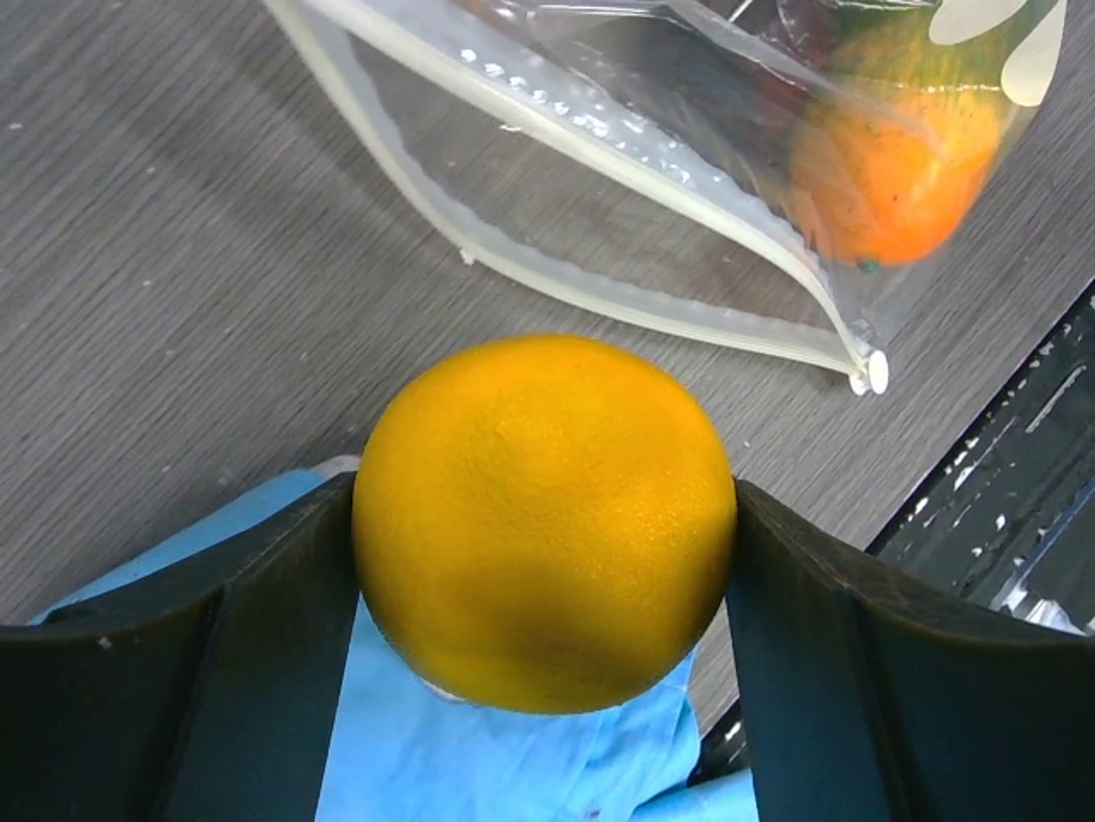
**If the picture were mirrored horizontally, on which side of the yellow fruit @ (544, 509) would the orange fruit @ (892, 161) show up, right or left?**
left

**If you convert top-origin pixel y to y-up coordinates using y' = height - y, which has the smaller y', the yellow fruit @ (544, 509) or the orange fruit @ (892, 161)?**
the yellow fruit

**Knock the yellow fruit @ (544, 509) into the orange fruit @ (892, 161): which way does the orange fruit @ (892, 161) go on camera, left or right?**
right

**If a horizontal line sweeps up the photo from its bottom edge, which would it touch first, the yellow fruit @ (544, 509) or the orange fruit @ (892, 161)?**
the yellow fruit

